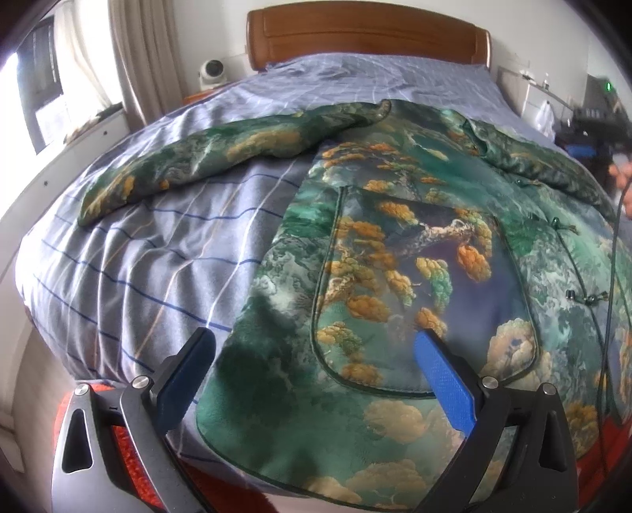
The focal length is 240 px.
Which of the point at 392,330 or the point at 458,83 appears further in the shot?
the point at 458,83

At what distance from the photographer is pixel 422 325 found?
0.11 metres

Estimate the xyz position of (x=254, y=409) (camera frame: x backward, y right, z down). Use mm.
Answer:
(-88, -25, 65)

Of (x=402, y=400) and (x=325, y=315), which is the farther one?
(x=325, y=315)

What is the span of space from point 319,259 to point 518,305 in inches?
4.97

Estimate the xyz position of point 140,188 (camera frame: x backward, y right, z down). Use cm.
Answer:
(-22.9, -20.8, -8.5)

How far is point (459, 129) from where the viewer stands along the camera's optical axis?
1.046 feet

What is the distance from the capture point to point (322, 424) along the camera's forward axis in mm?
84

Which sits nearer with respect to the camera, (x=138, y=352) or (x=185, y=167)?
(x=138, y=352)

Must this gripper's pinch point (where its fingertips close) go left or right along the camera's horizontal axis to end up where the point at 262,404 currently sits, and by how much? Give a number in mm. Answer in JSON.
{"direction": "left", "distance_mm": 22}

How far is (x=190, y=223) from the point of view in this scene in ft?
0.70

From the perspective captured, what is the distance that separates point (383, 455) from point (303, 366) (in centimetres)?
5.5

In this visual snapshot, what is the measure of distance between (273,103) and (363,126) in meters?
0.31

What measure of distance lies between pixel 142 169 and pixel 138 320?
20.0 centimetres

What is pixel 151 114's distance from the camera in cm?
127.4

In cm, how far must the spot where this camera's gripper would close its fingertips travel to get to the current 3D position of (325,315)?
1.8

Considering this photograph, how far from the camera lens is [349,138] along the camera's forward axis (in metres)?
0.25

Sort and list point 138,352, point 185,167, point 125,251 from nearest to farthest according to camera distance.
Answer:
point 138,352, point 125,251, point 185,167

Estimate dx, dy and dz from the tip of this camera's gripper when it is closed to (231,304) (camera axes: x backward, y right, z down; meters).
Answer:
(-0.019, -0.053, -0.005)

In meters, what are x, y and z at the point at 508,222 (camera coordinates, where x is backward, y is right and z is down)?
(-0.153, 0.165, -0.031)

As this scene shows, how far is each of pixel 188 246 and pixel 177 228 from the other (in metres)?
0.03

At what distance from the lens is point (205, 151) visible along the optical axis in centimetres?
24.9

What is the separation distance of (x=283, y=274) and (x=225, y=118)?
457 millimetres

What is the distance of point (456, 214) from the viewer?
15.9 centimetres

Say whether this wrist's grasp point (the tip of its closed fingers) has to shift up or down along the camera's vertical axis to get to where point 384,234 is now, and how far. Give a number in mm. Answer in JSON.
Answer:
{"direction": "up", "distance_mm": 50}

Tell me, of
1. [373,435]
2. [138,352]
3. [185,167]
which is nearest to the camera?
[373,435]

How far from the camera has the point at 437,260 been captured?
0.437 ft
